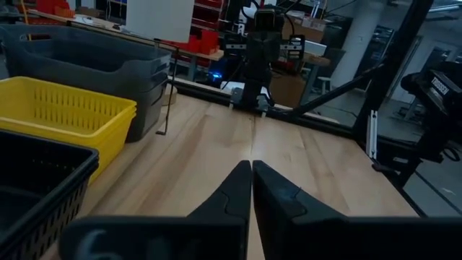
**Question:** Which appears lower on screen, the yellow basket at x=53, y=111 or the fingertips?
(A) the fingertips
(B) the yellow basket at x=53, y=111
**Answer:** A

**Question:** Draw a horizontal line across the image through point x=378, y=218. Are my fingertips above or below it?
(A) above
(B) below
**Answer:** A

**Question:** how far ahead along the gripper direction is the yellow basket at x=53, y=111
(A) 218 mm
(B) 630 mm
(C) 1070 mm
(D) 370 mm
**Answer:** A

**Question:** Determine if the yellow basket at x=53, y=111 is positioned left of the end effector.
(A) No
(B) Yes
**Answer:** B

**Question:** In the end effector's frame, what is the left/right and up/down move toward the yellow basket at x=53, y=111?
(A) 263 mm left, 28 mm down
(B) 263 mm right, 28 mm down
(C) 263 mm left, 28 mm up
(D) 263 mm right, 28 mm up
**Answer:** A

